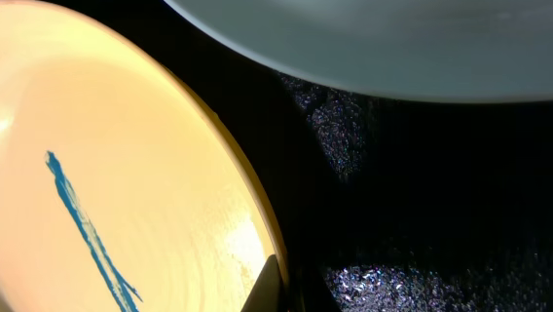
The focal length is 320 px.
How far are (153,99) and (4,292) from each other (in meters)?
0.138

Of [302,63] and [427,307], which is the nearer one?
[302,63]

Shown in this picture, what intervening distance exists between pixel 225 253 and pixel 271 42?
6.6 cm

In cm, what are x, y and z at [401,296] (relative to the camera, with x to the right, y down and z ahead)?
(3.6, 4.1, 8.9)

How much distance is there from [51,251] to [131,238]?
0.049 m

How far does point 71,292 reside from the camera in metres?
0.136

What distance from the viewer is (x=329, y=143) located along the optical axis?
86mm

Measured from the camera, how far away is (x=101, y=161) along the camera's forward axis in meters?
0.111

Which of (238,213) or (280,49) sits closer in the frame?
(280,49)

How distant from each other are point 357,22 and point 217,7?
3.0cm

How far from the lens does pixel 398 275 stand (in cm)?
8.8

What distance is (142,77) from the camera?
99 millimetres

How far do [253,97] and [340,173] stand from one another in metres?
0.033

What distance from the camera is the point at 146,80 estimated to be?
99 millimetres

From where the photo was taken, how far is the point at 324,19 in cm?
6.8

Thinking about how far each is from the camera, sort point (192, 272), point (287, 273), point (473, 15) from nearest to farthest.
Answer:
point (473, 15) → point (287, 273) → point (192, 272)

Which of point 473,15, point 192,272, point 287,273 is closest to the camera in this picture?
point 473,15

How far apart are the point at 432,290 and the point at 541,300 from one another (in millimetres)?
24

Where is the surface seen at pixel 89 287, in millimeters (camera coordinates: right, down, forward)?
(-78, 55, 131)

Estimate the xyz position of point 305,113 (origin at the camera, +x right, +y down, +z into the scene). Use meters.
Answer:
(0.008, -0.012, 0.087)

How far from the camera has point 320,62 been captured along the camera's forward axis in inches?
2.36

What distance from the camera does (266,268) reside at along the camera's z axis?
81mm

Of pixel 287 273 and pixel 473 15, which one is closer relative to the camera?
pixel 473 15
